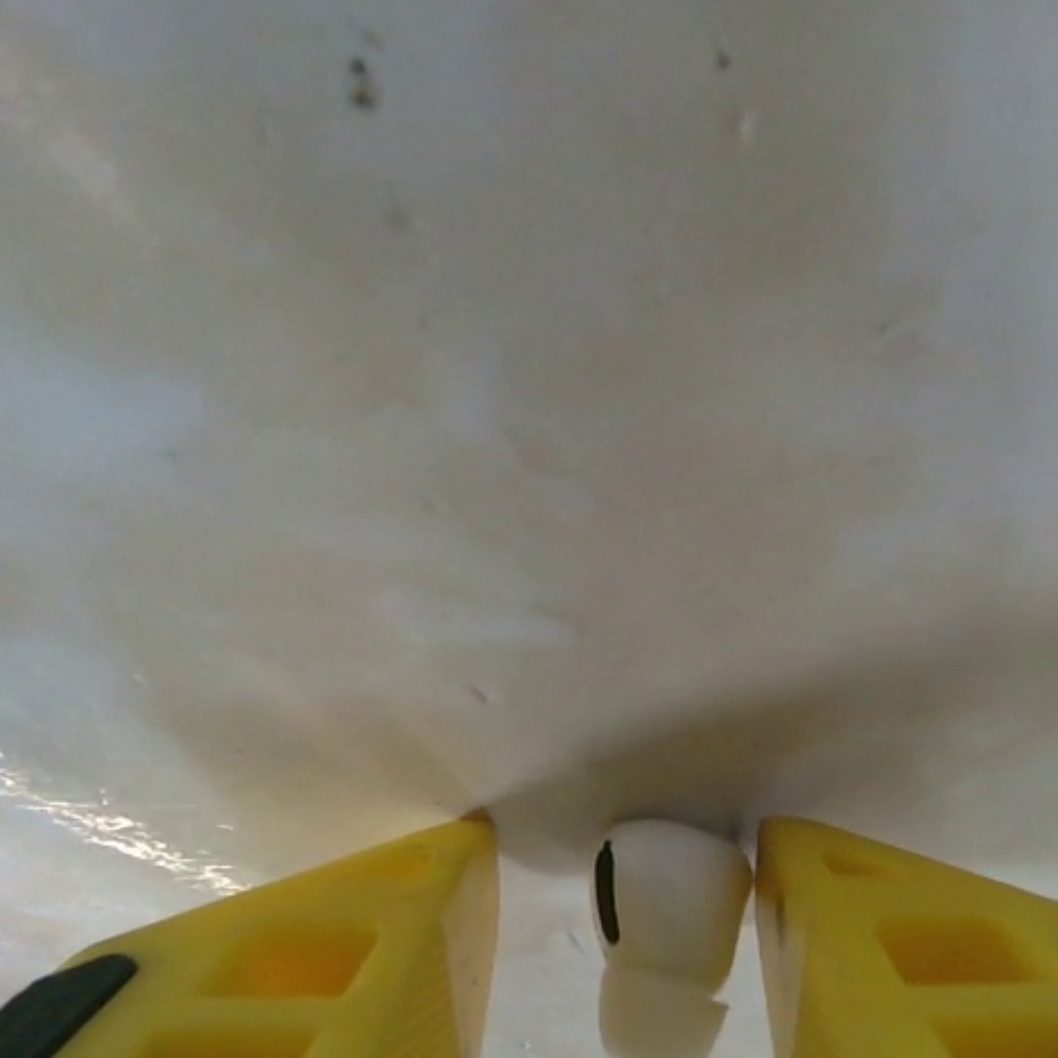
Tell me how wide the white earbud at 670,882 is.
15 millimetres
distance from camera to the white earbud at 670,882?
85 millimetres
